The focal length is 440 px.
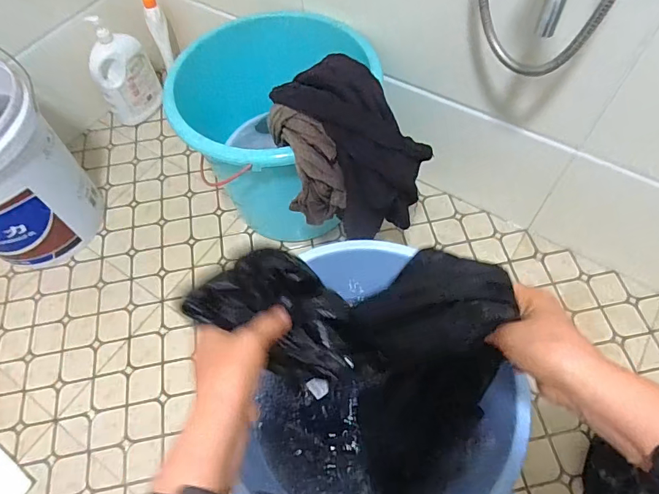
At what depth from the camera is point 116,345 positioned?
94.1 centimetres

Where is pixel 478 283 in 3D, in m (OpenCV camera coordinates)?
(0.125, 0.031, 0.368)

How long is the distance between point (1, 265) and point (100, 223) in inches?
9.28

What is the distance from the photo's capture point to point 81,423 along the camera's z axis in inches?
34.28

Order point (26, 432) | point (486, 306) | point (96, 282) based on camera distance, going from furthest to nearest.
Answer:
1. point (96, 282)
2. point (26, 432)
3. point (486, 306)

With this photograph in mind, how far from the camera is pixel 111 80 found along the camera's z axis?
3.638 ft

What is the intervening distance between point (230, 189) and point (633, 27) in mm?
780

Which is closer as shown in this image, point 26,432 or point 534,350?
point 534,350

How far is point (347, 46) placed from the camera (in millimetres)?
823

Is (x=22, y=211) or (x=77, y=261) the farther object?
(x=77, y=261)

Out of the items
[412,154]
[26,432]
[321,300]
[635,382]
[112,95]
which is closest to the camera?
[635,382]

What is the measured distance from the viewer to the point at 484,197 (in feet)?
3.359

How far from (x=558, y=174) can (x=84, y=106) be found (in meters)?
1.182

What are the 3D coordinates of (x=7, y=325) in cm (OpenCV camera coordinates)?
(-71.3, 17.5, 97.3)

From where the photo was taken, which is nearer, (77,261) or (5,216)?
(5,216)

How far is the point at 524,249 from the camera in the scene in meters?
1.003

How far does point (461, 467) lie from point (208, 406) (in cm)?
38.6

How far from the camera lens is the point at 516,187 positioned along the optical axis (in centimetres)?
95.1

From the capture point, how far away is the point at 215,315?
399 millimetres

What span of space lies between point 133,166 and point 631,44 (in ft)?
3.595

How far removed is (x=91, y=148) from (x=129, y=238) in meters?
0.318

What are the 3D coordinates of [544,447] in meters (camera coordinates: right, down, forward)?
(0.388, 0.362, 0.793)

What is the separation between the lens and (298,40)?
2.726 ft
